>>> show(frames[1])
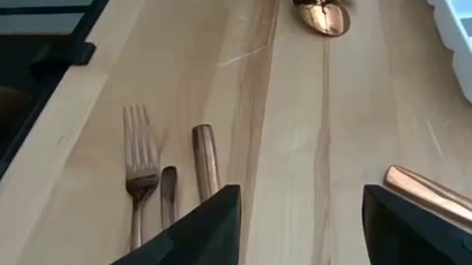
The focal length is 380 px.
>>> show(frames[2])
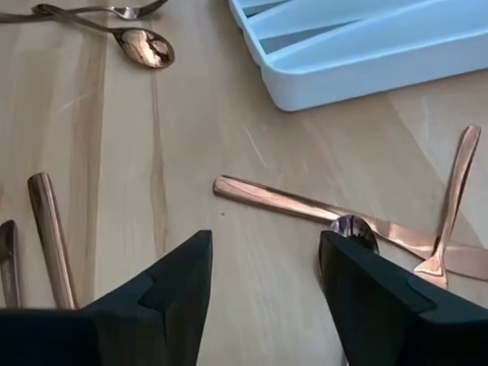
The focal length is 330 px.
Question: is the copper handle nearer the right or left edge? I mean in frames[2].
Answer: left

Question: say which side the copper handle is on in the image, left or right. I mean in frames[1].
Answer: right

